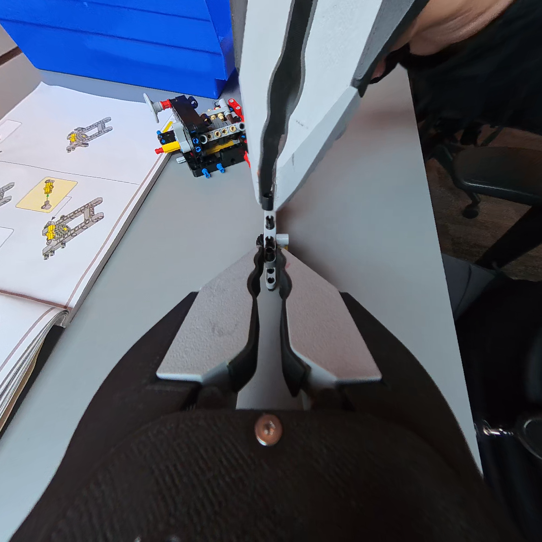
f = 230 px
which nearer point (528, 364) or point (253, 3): Point (253, 3).
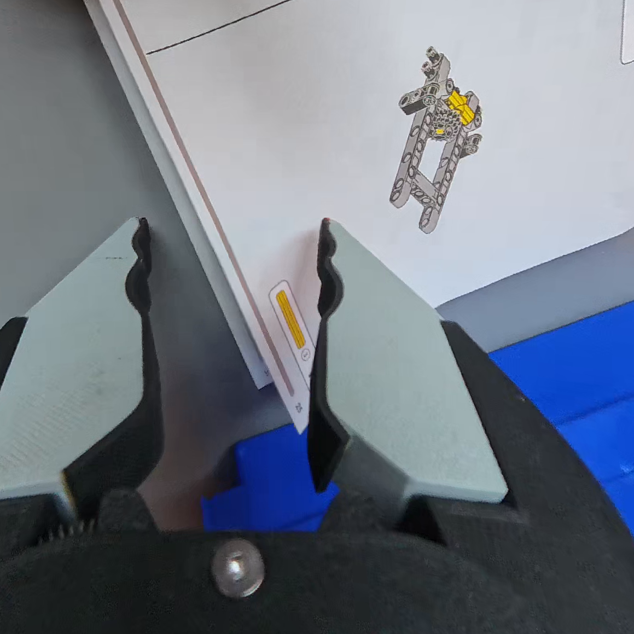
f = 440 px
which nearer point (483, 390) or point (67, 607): Point (67, 607).
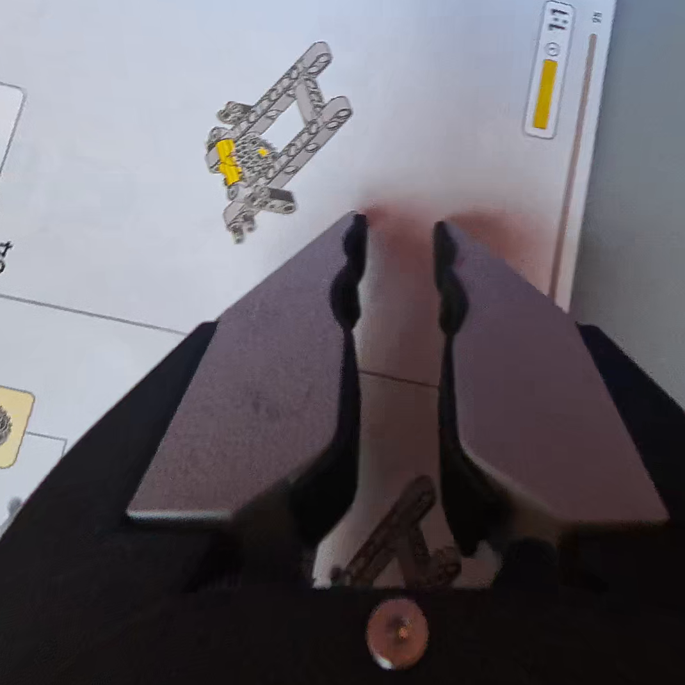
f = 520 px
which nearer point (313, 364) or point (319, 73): Point (313, 364).
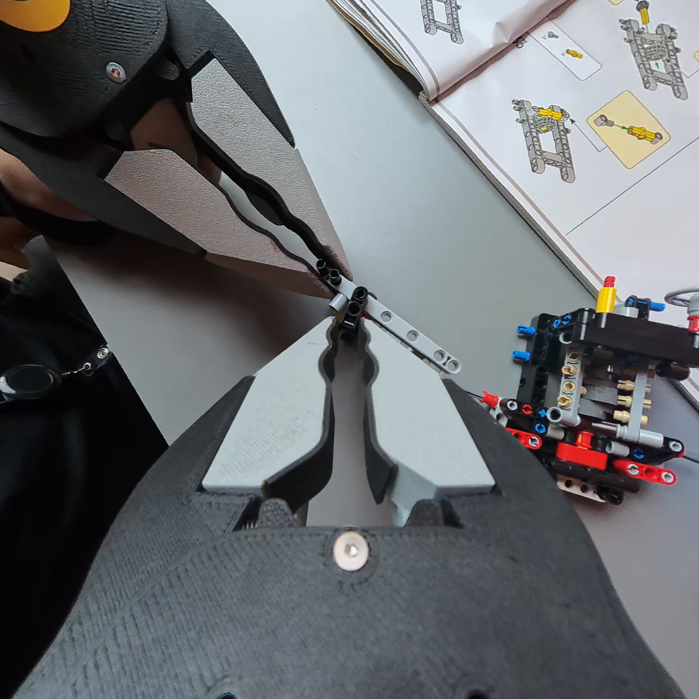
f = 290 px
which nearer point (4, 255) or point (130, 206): Point (130, 206).
